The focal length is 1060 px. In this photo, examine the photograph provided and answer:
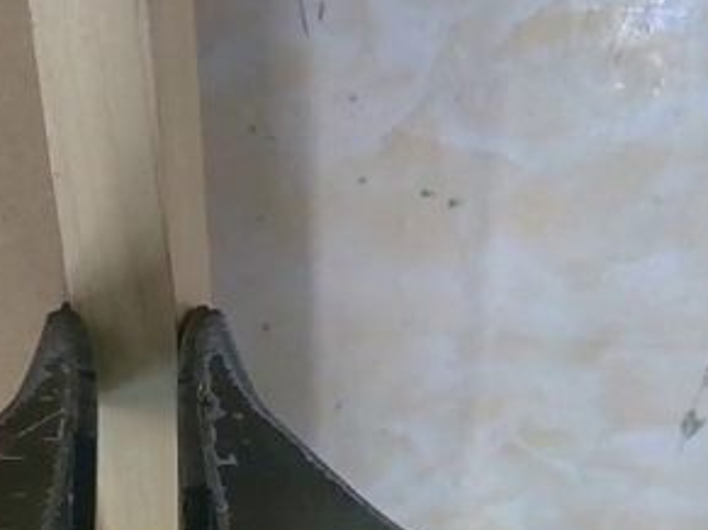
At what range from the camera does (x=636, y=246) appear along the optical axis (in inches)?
8.58

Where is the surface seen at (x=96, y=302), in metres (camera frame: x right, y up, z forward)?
(-0.034, -0.005, 0.136)

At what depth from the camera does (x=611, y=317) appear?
22.8cm

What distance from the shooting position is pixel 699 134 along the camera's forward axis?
8.01 inches

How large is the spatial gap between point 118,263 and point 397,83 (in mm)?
83

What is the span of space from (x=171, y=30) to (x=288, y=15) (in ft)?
0.23

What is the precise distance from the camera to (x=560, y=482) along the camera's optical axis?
25.5cm

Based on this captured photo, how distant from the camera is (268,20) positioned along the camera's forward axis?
19.1cm

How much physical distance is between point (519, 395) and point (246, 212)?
7.4 centimetres

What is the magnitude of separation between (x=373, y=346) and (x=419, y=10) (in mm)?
77

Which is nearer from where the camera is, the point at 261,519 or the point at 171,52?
the point at 261,519

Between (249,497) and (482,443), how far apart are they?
0.17m

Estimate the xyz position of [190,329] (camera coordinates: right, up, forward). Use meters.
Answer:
(-0.021, -0.008, 0.131)

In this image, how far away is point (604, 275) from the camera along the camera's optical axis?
22.2 centimetres

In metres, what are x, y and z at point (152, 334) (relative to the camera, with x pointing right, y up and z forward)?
(-0.026, -0.009, 0.135)

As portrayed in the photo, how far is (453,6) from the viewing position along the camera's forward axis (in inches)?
7.45

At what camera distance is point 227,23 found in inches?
7.53

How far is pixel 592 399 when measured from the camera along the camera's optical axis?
0.24 m
